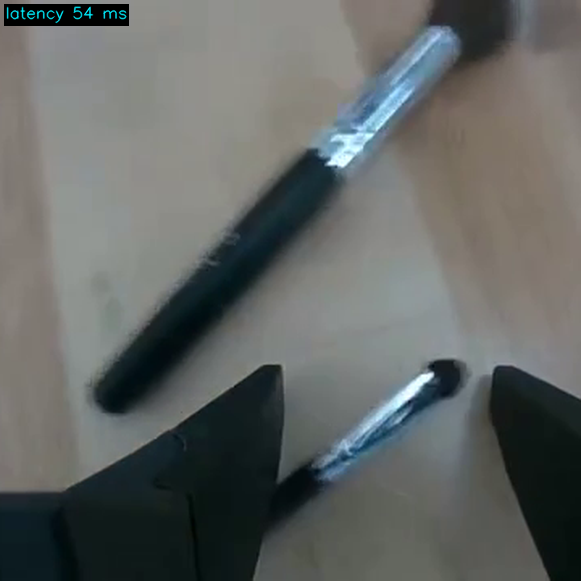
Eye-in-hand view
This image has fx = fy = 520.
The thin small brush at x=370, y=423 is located 0.010 m from the end effector's fingertips.
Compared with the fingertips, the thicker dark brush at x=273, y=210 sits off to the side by 0.024 m to the left.
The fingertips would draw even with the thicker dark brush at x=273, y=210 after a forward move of 0.014 m.
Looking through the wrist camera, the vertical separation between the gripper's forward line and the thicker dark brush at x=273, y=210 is 0.033 m up.
